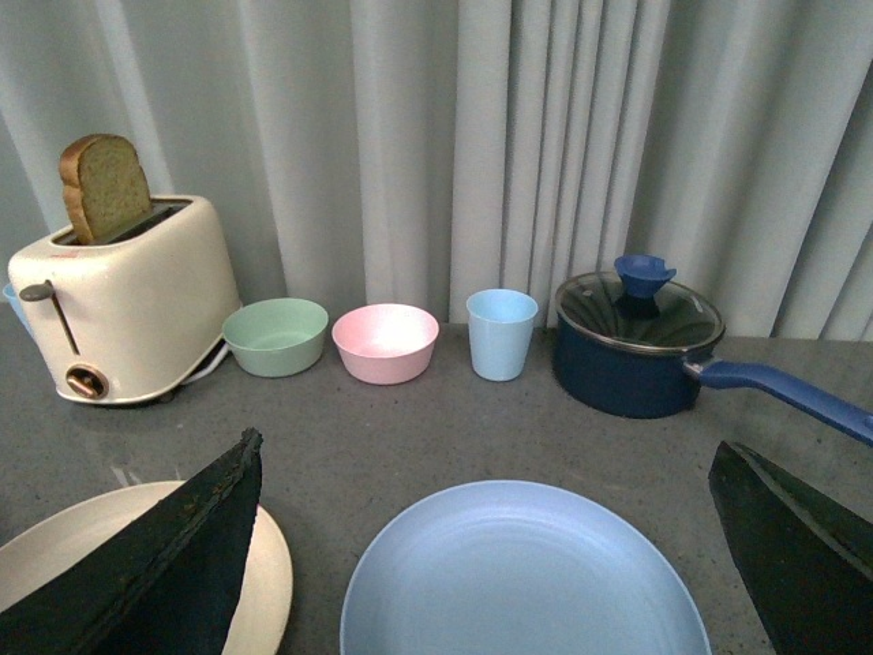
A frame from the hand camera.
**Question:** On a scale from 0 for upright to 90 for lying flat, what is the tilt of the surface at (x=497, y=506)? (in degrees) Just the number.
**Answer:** 49

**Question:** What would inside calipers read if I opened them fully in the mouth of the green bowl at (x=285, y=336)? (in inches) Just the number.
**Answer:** 4.4

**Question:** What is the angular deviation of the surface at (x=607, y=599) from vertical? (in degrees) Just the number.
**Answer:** 82

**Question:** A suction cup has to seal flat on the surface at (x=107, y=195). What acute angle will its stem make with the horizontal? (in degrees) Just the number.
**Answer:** 0

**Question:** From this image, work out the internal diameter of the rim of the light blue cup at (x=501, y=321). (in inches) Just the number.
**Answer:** 2.9

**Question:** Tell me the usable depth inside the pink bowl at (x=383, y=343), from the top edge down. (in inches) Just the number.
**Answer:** 1.6

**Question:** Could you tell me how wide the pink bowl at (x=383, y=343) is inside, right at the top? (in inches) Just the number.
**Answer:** 4.3

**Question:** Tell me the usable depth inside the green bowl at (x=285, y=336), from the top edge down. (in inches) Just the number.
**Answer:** 1.5

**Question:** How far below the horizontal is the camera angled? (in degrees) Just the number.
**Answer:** 30

